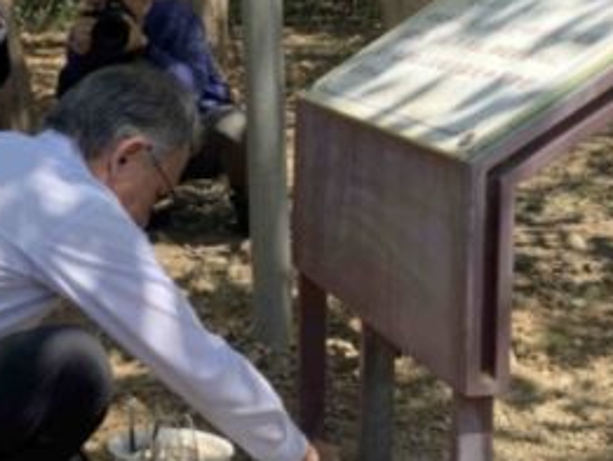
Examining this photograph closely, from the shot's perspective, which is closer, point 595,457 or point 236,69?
point 595,457

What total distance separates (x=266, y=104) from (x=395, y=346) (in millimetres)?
892

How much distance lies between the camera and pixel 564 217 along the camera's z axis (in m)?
4.97

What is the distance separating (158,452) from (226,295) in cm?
122

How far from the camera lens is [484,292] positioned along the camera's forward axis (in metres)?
2.26

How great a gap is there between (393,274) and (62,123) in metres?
0.61

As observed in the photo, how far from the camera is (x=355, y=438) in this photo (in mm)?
3281

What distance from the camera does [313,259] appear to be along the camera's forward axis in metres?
2.93

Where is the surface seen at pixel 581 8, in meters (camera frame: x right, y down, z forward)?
(0.44, -0.36, 2.41)

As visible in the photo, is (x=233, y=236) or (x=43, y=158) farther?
(x=233, y=236)

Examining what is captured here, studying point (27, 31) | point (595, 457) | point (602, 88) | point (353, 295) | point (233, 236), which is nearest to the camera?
point (602, 88)

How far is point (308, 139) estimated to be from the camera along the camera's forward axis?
291 centimetres

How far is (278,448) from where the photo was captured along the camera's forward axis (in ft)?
7.97

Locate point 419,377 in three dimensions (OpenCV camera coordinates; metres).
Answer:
(0.27, 0.35, 3.63)

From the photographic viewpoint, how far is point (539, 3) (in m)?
2.55

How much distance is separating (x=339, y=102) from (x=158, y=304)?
0.67 meters

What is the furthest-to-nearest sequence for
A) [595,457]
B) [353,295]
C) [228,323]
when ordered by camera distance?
1. [228,323]
2. [595,457]
3. [353,295]

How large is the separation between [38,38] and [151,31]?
5716 mm

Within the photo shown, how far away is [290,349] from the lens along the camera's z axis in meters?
3.58

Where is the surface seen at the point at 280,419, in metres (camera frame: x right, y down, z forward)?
(-0.04, 0.30, 2.41)

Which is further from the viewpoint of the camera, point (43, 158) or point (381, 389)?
point (381, 389)

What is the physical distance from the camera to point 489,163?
7.09ft

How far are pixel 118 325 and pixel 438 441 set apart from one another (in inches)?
47.5
